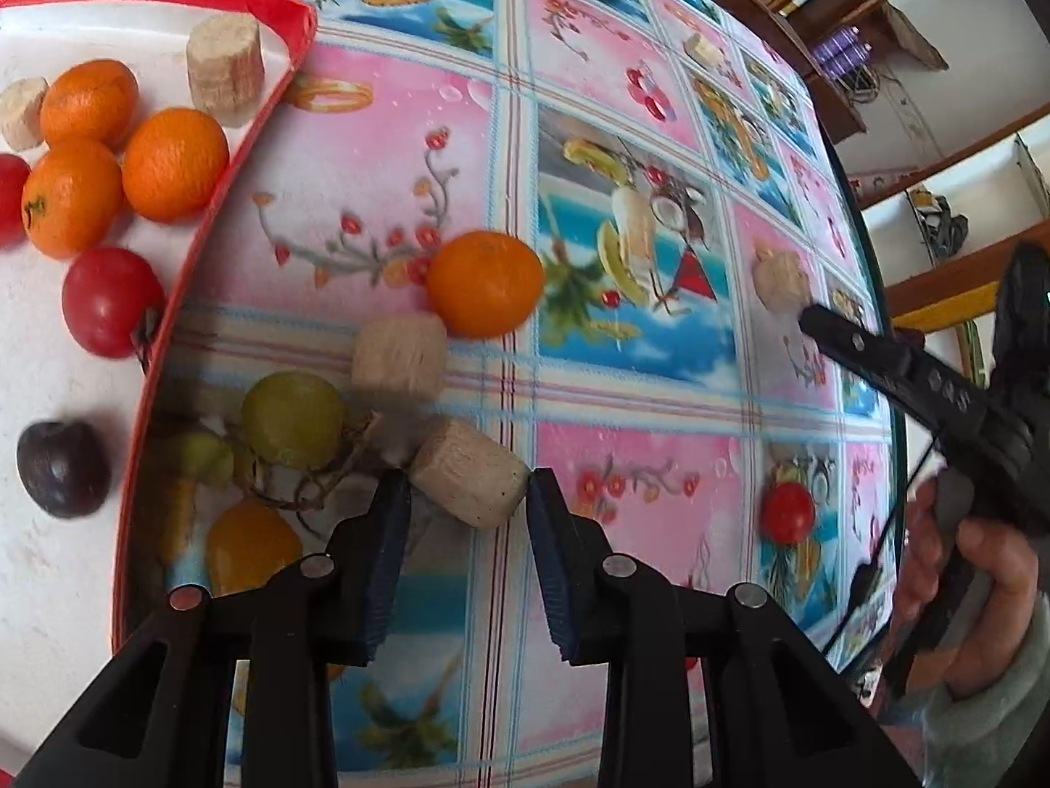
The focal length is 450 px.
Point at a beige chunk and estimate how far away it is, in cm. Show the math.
Location: (462, 471)
Edges: (423, 445), (516, 506)
Size in the image = √((516 - 423)² + (506 - 445)²) = 111 px
Physical size ≈ 3.0 cm
Distance from the camera = focal length × physical size / size in the image = 450 × 3.0 / 111 = 12.2 cm
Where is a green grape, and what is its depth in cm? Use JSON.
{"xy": [293, 415], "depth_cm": 10.5}
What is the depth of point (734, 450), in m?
0.189
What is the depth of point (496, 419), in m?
0.145
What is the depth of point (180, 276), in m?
0.089
